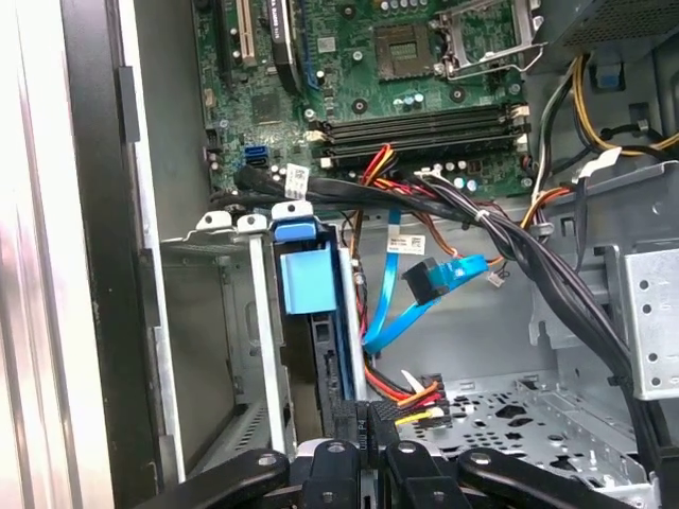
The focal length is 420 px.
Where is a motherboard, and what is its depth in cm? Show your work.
Location: (312, 84)
Edges: (203, 99), (523, 99)
Span in the image = 523 − 203 = 320 px
Actual span ≈ 24.4 cm
Distance from the camera = focal length × actual span ÷ span in the image = 420 × 24.4 ÷ 320 = 32.0 cm
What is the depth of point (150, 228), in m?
0.17
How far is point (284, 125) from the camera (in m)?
0.32
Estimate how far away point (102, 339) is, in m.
0.16
